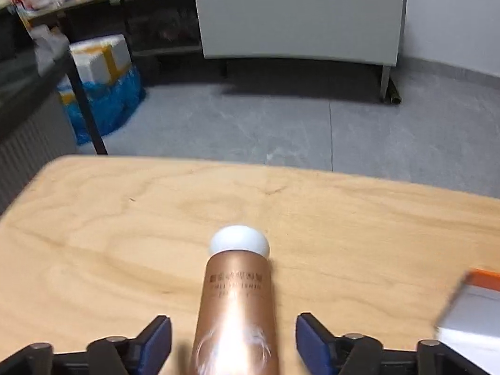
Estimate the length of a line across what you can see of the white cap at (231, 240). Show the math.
Physical size ≈ 3.1 cm
Edge pixels: (210, 240), (268, 242)
Size in pixels = √((268 − 210)² + (242 − 240)²) = 58 px
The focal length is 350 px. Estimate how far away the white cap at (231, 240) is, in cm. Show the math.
Depth = focal length × physical size / size in pixels = 350 × 3.1 / 58 = 18.7 cm
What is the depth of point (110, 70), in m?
0.999
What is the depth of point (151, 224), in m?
0.238
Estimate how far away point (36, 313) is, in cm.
19.5
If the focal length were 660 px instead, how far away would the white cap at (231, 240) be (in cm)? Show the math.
Depth = focal length × physical size / size in pixels = 660 × 3.1 / 58 = 35.3 cm
